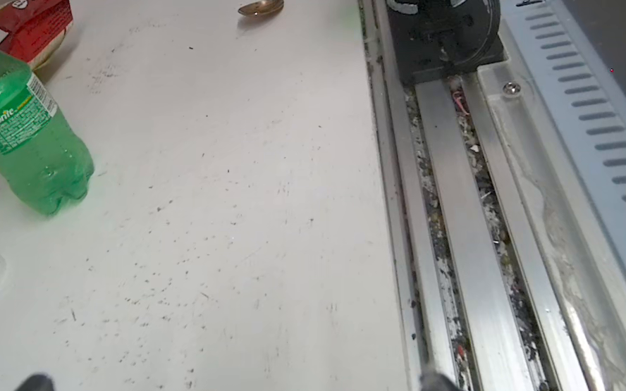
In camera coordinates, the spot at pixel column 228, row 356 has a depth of 26.9 cm.
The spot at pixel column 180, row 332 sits 28.3 cm from the camera.
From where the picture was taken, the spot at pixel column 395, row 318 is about 26.5 cm away.
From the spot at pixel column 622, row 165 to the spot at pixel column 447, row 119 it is 9.6 cm.
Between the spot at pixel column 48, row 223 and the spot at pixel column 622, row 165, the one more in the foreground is the spot at pixel column 622, row 165.
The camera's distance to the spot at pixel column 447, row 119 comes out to 33.6 cm.
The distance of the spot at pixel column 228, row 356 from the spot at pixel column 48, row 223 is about 20.3 cm.
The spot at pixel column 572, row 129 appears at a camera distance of 30.5 cm.
